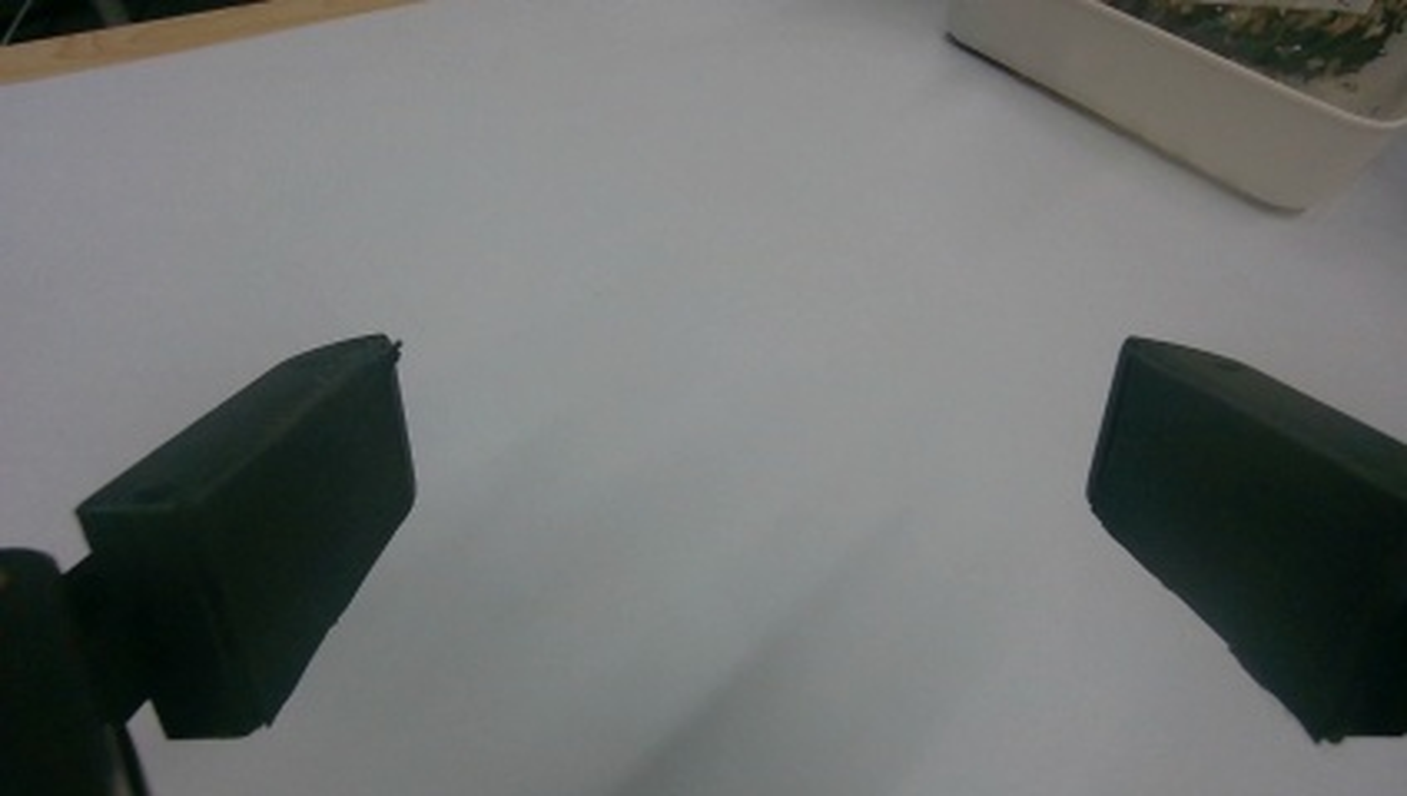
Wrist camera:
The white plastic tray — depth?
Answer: 32.3 cm
